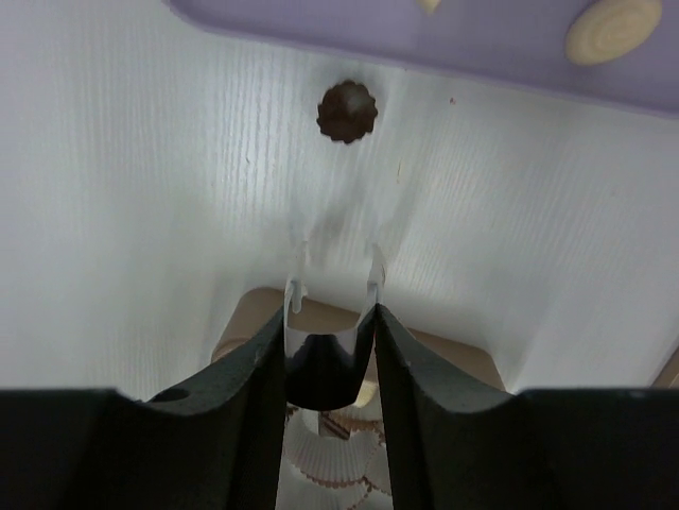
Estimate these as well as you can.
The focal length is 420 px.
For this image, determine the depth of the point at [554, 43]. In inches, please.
7.8 in
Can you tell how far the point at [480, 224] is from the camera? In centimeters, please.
24.3 cm
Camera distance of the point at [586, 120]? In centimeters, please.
21.4 cm
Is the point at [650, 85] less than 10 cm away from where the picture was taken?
No
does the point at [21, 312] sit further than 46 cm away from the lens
No
